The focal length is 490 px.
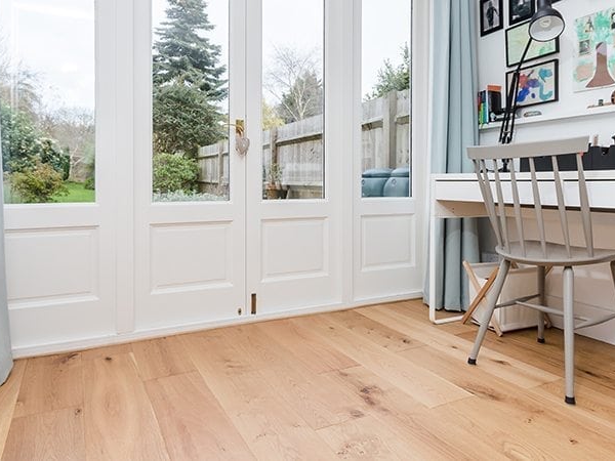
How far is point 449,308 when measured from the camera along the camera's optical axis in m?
2.71

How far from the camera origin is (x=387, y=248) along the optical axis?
9.58 feet

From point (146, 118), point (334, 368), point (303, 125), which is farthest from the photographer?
point (303, 125)

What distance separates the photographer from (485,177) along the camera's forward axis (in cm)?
188

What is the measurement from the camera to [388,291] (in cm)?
295

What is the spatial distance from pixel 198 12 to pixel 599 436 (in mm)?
2326

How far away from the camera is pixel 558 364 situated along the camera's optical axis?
1903 mm

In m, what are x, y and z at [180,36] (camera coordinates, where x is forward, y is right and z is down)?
(2.32, -0.59, -0.91)

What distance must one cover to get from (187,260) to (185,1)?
1.23 meters

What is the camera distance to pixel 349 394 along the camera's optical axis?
65.5 inches

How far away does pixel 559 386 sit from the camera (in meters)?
1.69

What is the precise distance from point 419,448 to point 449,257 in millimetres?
1545

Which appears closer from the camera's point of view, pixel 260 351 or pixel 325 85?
pixel 260 351

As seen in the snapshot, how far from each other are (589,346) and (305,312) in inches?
54.1

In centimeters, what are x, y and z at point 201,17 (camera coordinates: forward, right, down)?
(235, -50, -102)

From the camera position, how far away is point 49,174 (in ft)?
6.91

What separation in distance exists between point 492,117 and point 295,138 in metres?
1.11

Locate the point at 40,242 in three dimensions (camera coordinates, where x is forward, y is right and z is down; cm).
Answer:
(208, -111, 5)

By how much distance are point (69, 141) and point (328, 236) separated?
4.46 feet

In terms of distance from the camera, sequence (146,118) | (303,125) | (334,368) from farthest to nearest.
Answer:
(303,125), (146,118), (334,368)

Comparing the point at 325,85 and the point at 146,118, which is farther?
the point at 325,85

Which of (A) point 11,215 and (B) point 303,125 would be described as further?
(B) point 303,125

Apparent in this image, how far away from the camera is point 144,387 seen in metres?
1.75
